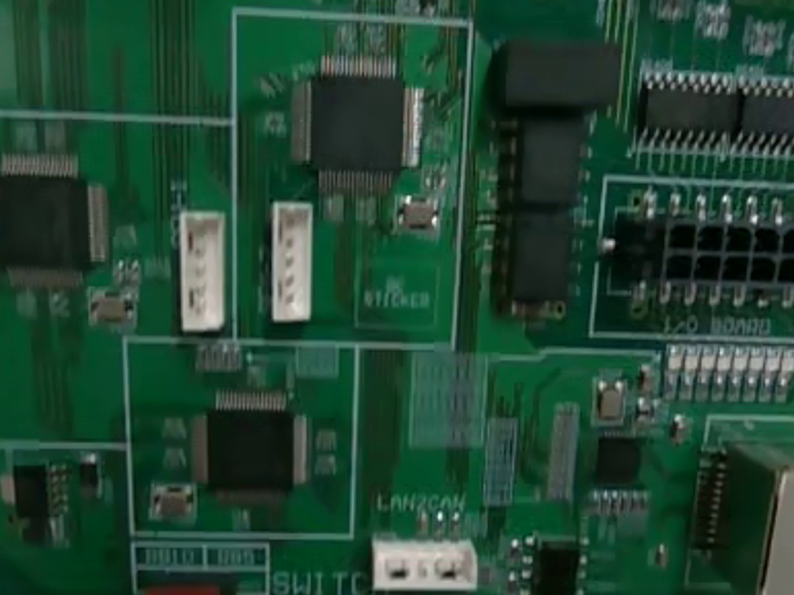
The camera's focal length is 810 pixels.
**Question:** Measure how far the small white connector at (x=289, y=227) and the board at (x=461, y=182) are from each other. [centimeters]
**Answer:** 2.0 centimeters

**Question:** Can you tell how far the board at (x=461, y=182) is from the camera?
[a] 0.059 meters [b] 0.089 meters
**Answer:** [b]

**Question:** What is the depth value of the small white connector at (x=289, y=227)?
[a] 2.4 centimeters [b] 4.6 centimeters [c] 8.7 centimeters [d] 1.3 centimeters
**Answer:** [c]

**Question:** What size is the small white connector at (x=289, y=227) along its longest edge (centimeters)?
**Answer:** 1.3 centimeters

